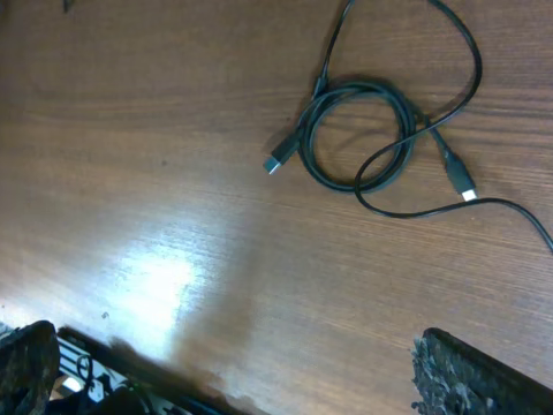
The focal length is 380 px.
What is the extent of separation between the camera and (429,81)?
10.98 inches

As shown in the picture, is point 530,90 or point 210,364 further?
point 210,364

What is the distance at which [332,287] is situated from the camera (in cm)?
34.3

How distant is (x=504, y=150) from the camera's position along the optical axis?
0.876 ft

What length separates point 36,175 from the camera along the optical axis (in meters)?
0.524

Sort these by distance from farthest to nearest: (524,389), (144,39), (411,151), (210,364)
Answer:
(210,364) → (144,39) → (411,151) → (524,389)

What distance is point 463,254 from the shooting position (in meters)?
0.290

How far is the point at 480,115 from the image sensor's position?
0.269 metres

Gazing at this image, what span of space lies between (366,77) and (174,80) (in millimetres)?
196

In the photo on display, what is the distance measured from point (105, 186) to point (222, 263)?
0.634 ft

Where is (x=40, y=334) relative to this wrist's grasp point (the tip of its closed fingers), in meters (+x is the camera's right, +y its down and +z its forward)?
(-0.046, -0.005, -0.012)

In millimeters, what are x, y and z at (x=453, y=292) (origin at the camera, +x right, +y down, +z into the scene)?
(134, 65, 299)

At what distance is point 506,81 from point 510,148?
0.044 meters

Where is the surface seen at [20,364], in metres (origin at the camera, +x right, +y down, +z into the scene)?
(-0.054, 0.033, 0.073)

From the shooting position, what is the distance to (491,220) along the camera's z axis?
27.8cm

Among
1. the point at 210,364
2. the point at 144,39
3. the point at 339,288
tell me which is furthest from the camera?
the point at 210,364

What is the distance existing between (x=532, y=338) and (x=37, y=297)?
0.658 meters

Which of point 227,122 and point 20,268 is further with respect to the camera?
point 20,268

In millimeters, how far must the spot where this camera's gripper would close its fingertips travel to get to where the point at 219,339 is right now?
347

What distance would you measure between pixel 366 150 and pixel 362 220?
0.190 feet

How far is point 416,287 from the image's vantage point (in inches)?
12.21

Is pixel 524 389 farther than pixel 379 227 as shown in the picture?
No

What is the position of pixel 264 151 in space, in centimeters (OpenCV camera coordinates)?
(-1.2, -5.2, 34.8)

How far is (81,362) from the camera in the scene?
512mm

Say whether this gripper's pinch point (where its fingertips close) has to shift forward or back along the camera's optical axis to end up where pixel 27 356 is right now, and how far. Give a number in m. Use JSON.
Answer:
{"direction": "back", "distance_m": 0.019}

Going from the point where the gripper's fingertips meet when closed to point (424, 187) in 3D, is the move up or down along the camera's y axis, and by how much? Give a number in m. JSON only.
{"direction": "up", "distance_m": 0.050}
